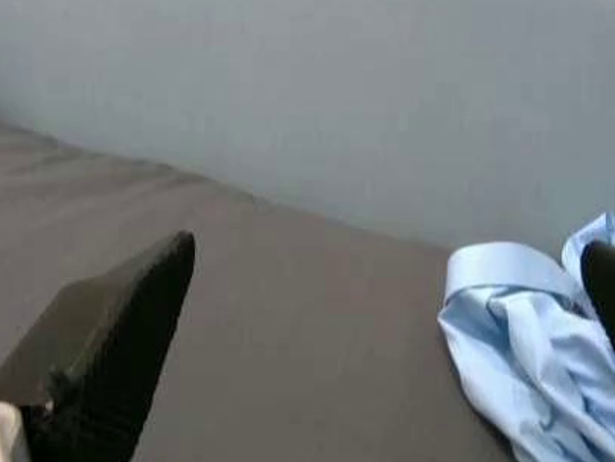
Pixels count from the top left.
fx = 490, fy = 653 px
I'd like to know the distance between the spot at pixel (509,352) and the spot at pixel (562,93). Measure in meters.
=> 0.383 meters
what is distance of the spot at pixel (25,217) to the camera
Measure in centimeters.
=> 69.8 centimeters
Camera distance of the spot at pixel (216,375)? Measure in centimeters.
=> 51.7 centimeters
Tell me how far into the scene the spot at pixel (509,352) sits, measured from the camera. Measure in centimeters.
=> 51.7 centimeters
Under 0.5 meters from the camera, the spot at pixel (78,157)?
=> no
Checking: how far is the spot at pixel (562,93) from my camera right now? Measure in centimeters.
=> 74.0 centimeters
